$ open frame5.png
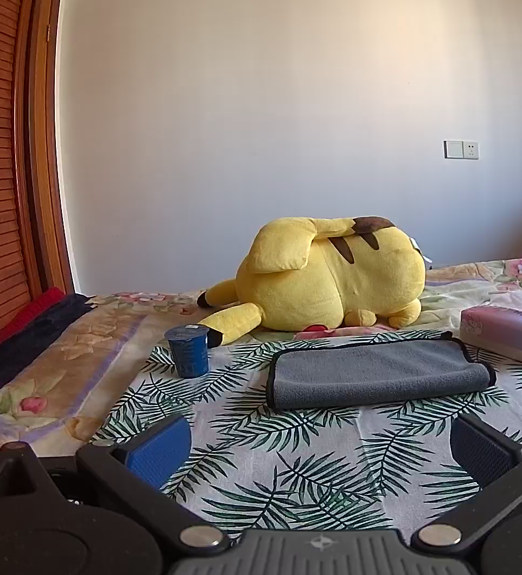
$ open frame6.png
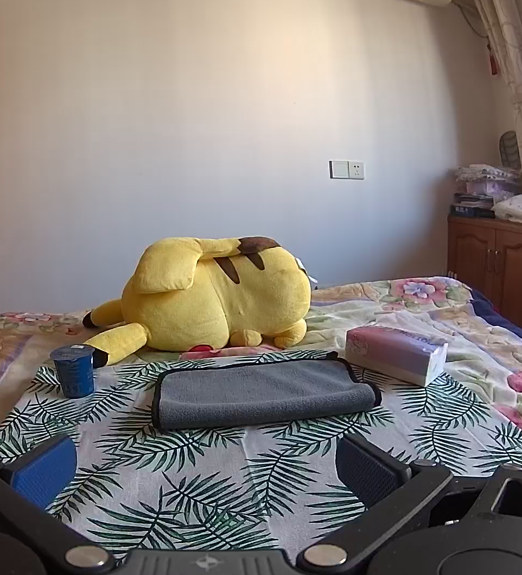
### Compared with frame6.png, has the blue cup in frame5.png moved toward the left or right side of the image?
right

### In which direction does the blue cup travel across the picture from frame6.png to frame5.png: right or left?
right

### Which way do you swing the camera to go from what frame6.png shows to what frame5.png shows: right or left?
left

